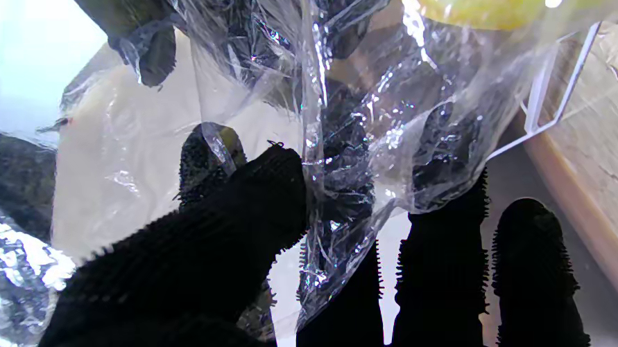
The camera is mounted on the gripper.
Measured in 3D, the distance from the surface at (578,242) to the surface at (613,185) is 13.3 cm.
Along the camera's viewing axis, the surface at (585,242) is 43.0 cm out.
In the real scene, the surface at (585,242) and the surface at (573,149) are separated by 12.2 cm, point to point.
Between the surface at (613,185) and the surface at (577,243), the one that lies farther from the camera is the surface at (577,243).
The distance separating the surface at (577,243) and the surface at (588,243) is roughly 1.2 cm.
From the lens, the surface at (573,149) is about 40.4 cm away.
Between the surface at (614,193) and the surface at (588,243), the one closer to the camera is the surface at (614,193).
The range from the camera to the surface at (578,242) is 43.5 cm.
